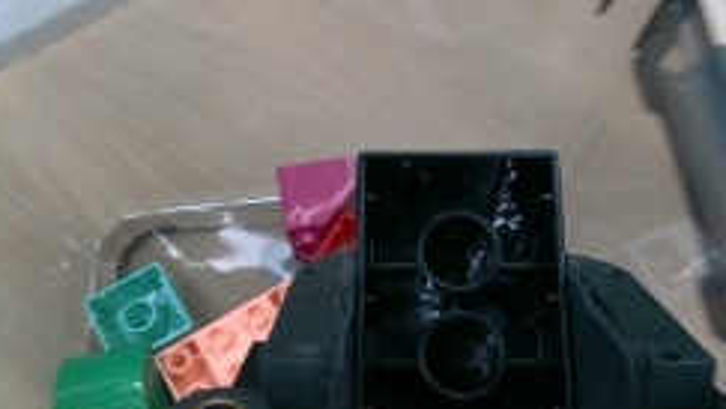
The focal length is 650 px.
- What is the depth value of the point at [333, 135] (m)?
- 0.317 m
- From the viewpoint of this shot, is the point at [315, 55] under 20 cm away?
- nope
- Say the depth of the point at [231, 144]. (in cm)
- 31.6 cm
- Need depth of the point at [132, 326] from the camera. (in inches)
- 9.9 in
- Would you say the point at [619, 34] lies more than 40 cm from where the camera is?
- nope
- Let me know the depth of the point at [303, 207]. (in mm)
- 259 mm
